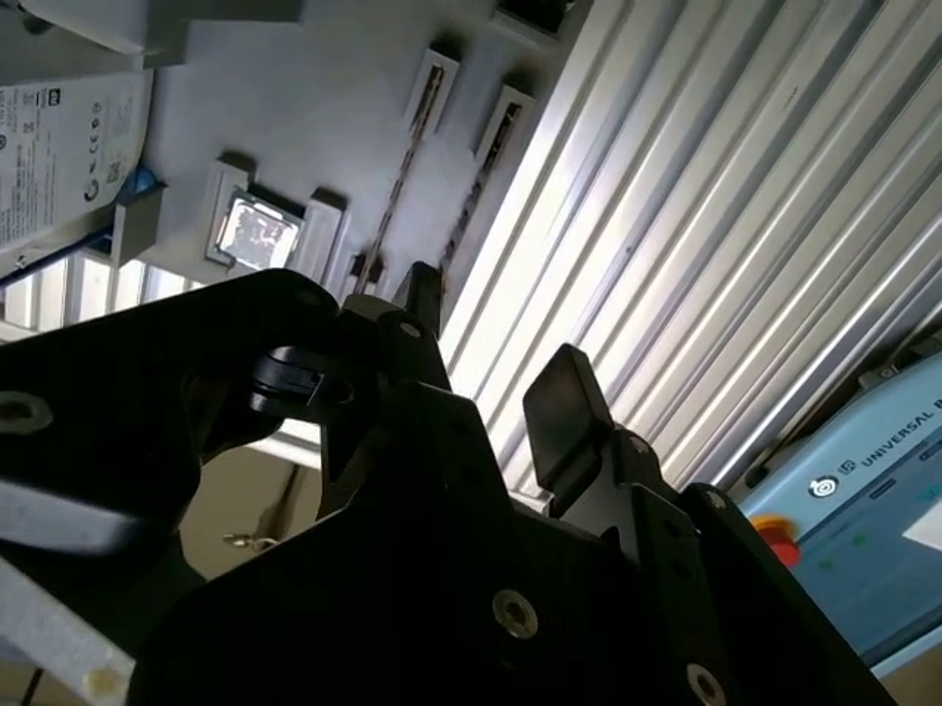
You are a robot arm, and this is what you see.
The true width of the square silver processor chip is 4 cm.
From the viewpoint of this photo, the square silver processor chip is 29 cm away.
